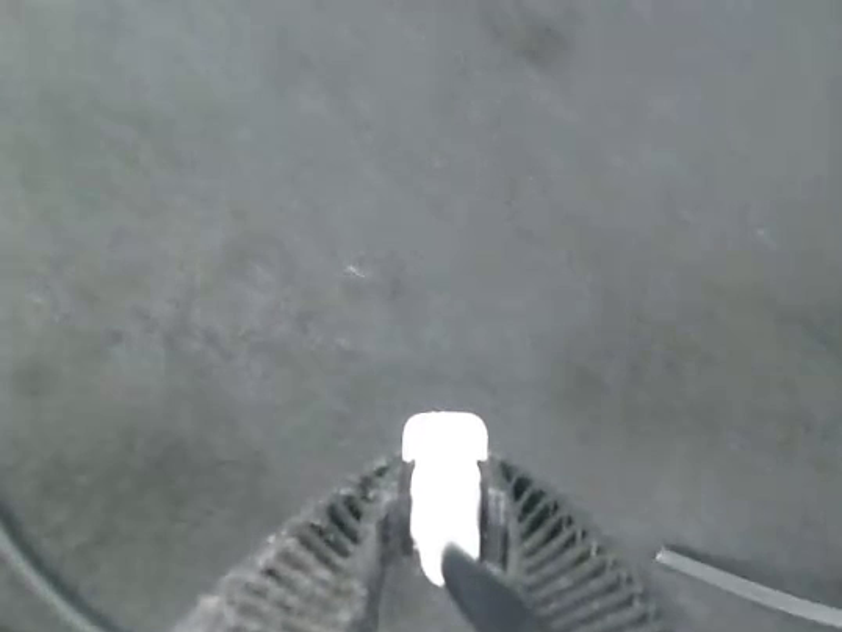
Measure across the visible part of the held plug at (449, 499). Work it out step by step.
Physical size: about 1.2 cm
Opposite edges: (410, 499), (481, 499)
Size in the image = 481 - 410 = 71 px
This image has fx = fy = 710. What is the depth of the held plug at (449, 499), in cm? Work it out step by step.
Distance = focal length * physical size / size in the image = 710 * 1.2 / 71 = 12.0 cm
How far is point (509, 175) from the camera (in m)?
0.179
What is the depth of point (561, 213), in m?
0.181
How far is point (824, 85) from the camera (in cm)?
18.0
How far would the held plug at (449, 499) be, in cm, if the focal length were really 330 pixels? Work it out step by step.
Distance = focal length * physical size / size in the image = 330 * 1.2 / 71 = 5.6 cm
